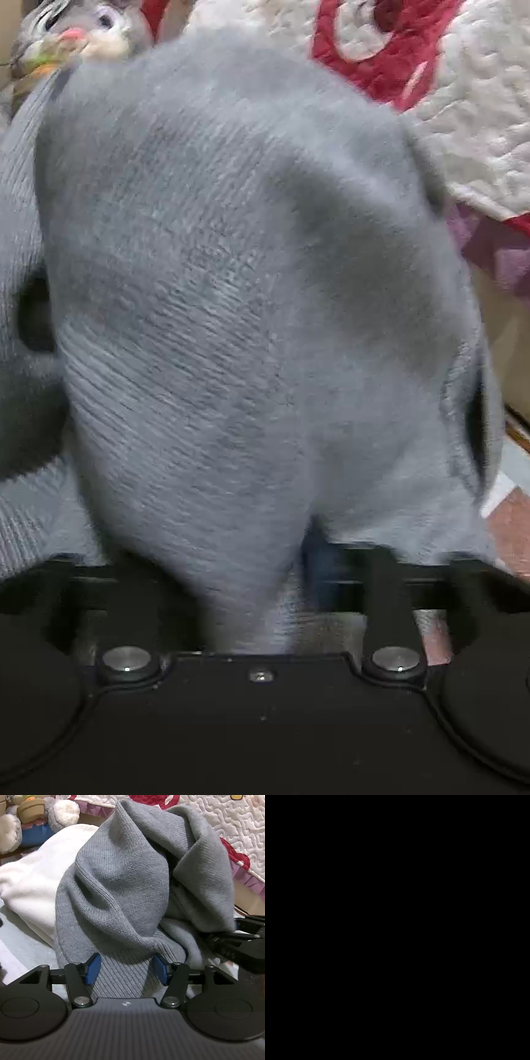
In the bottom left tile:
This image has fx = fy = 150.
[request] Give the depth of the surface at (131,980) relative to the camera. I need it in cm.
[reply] Approx. 15.0 cm.
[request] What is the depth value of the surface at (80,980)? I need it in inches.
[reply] Approx. 3.2 in.
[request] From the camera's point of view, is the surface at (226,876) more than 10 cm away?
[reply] Yep.
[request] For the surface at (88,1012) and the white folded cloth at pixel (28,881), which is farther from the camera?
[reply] The white folded cloth at pixel (28,881).
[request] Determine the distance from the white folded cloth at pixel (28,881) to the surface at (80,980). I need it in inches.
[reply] Approx. 7.8 in.
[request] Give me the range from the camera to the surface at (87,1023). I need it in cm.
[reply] Approx. 4.8 cm.
